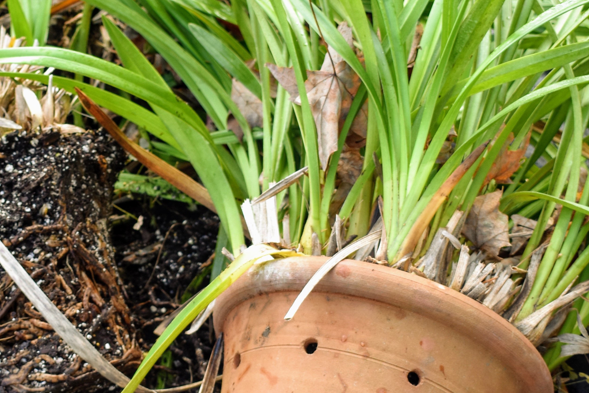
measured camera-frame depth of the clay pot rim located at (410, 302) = 50.4 cm
